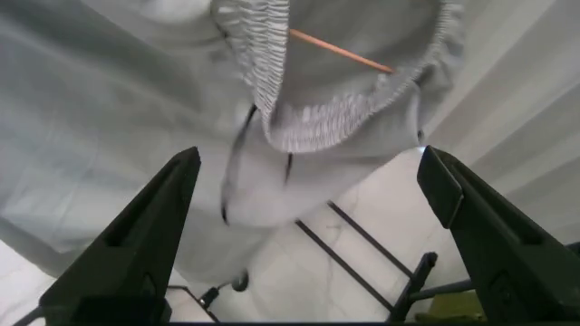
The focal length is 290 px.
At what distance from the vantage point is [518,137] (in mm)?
995

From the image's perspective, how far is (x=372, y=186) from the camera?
1173 mm

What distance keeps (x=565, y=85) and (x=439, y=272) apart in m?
0.697

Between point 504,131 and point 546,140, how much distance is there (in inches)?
4.75

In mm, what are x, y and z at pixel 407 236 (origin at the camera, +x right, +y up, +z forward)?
(448, -280, 1084)

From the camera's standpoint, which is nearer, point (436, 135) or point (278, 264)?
point (278, 264)

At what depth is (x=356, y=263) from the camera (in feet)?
3.254

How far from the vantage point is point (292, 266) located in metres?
0.954

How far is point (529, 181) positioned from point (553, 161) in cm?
10.7

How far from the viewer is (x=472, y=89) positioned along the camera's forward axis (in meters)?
1.049

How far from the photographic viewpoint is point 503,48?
91.6 centimetres

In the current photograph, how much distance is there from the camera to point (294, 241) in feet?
3.276

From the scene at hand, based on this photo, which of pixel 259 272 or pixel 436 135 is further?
pixel 436 135

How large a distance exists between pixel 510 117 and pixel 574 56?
0.233 metres

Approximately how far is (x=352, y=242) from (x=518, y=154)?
26.72 inches

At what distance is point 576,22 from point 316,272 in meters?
1.014

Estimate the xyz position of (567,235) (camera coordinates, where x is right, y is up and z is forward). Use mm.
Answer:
(1044, -277, 1071)

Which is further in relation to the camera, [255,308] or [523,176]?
[523,176]

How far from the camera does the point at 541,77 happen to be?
0.883 metres

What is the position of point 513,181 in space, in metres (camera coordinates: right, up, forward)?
(0.851, -0.075, 1.086)

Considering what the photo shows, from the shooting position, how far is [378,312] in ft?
3.034
